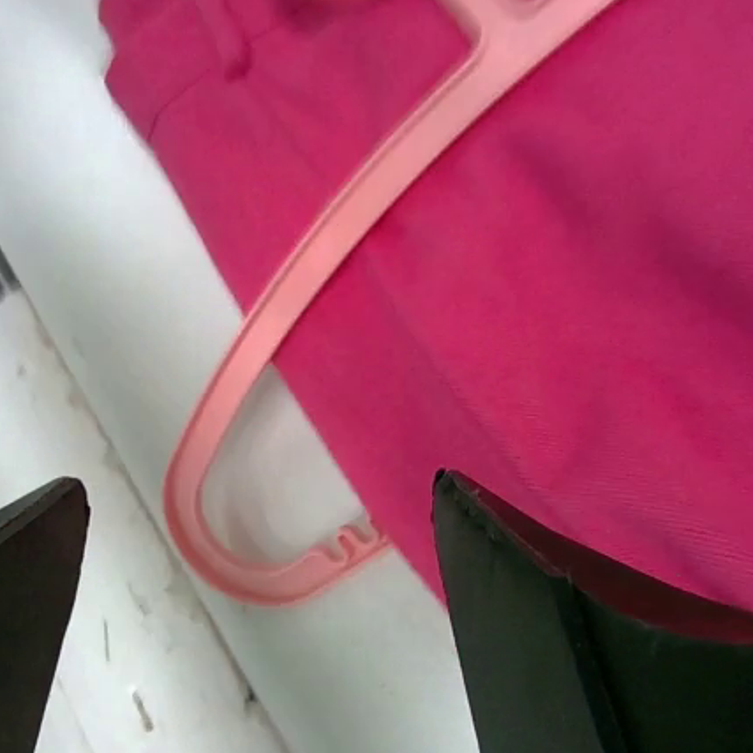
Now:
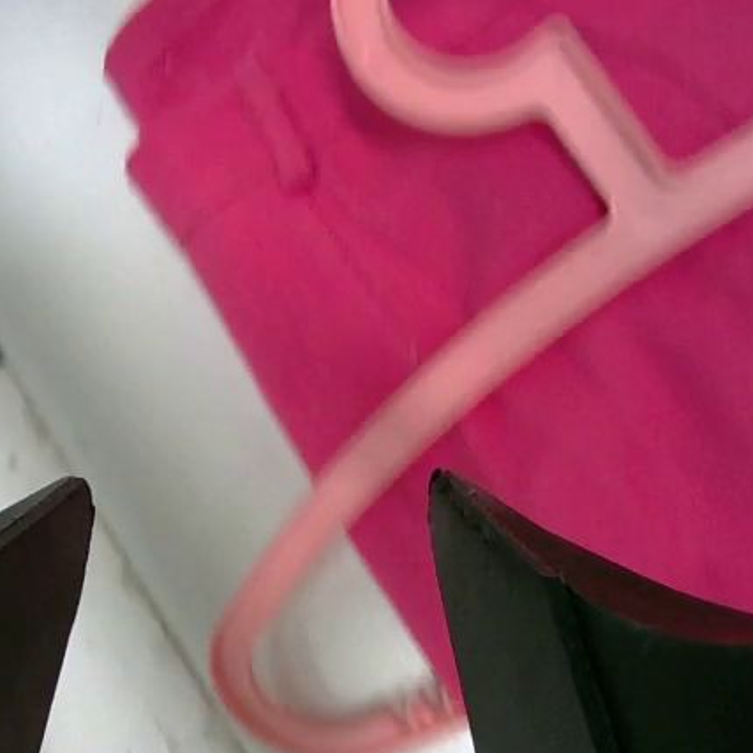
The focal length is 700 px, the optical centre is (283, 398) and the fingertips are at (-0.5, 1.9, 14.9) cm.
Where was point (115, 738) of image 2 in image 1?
[94, 605]
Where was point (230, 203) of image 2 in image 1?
[181, 95]
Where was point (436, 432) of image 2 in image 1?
[343, 256]
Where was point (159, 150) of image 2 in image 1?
[128, 62]
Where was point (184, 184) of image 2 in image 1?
[145, 85]
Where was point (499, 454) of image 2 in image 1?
[395, 269]
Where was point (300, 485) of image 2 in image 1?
[236, 328]
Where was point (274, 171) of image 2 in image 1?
[216, 62]
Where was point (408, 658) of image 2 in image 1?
[337, 490]
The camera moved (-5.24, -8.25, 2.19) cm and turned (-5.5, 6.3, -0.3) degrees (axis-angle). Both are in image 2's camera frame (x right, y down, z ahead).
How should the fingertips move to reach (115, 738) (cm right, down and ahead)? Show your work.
Same point in image 1: (94, 605)
Lens distortion: small
Corrected for the turn = (94, 605) rotated by (5.5, -6.3, 0.3) degrees = (13, 539)
Parallax in y = 539 - 738 = -199 px
Pixels from centre = 539 - 398 = 141 px
Depth = (focal length * move down - pixels from centre * move ahead) / parallax = (700 * (-8.25) - 141 * 2.19) / (-199) = (-5775 - 308.79) / (-199) = -6083.79 / (-199) = 30.6 cm
Right of the camera = (x - centre x) * depth / focal length = (115 - 283) * 30.6 / 700 = -7.3 cm
Down from the camera = (y - centre y) * depth / focal length = (738 - 398) * 30.6 / 700 = 14.9 cm
From the fingertips = (right, down, depth) - fingertips = (-7.3, 14.9, 30.6) - (-0.5, 1.9, 14.9) = (-6.8, 13.0, 15.7) cm
If I closed now, would that point be between the fingertips? no
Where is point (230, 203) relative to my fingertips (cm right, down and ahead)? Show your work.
Same point in image 1: (181, 95)
Lens distortion: small
Corrected for the turn = (181, 95) rotated by (5.5, -6.3, 0.3) degrees = (96, 2)
Parallax in y = 2 - 203 = -201 px
Pixels from centre = 2 - 398 = -396 px
Depth = (focal length * move down - pixels from centre * move ahead) / parallax = (700 * (-8.25) - (-396) * 2.19) / (-201) = (-5775 - (-867.24)) / (-201) = -4907.76 / (-201) = 24.4 cm
Right of the camera = (x - centre x) * depth / focal length = (230 - 283) * 24.4 / 700 = -1.8 cm
Down from the camera = (y - centre y) * depth / focal length = (203 - 398) * 24.4 / 700 = -6.8 cm
From the fingertips = (right, down, depth) - fingertips = (-1.8, -6.8, 24.4) - (-0.5, 1.9, 14.9) = (-1.3, -8.7, 9.5) cm
If I closed now, would that point be between the fingertips? no
